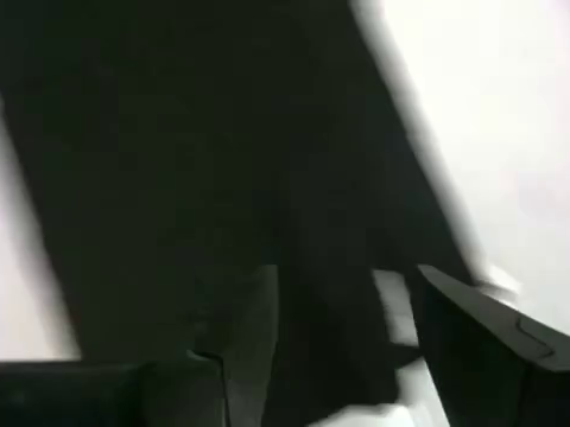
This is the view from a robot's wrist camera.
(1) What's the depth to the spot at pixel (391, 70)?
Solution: 22.0 centimetres.
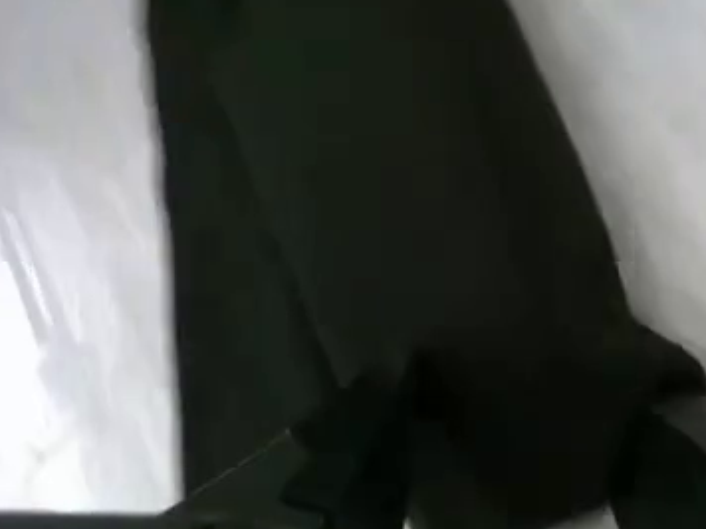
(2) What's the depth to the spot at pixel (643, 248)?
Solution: 13.6 centimetres.
